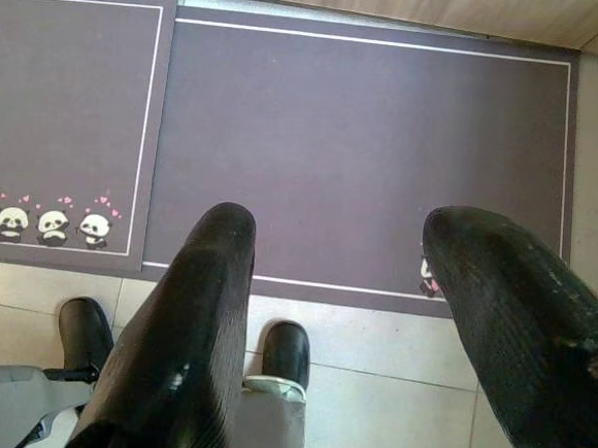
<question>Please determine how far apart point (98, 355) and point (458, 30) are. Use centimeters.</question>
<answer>72.4</answer>
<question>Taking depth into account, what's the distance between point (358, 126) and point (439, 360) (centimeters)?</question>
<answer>38.2</answer>
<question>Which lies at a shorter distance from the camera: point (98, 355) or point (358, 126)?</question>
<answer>point (98, 355)</answer>
